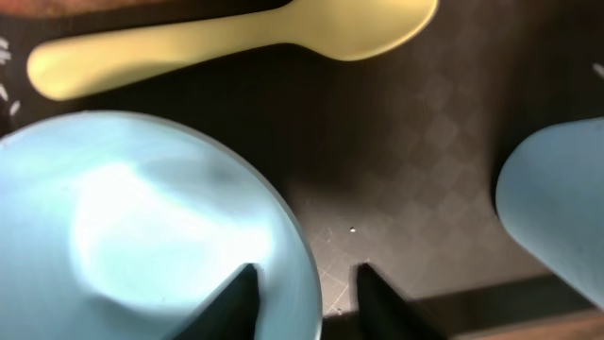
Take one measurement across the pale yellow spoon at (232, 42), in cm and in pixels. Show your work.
True size ≈ 15.7 cm
Edge pixels: (27, 70), (432, 15)
Size in the image = sqrt((432 - 27)^2 + (70 - 15)^2) = 409 px
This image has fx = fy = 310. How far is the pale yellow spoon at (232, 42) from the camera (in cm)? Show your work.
Depth = focal length * true size / size in the image = 310 * 15.7 / 409 = 11.9 cm
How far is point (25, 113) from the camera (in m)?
0.13
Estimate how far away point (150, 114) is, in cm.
12.9
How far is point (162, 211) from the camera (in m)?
0.13
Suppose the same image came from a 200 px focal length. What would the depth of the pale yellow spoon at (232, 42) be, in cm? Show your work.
Depth = focal length * true size / size in the image = 200 * 15.7 / 409 = 7.7 cm
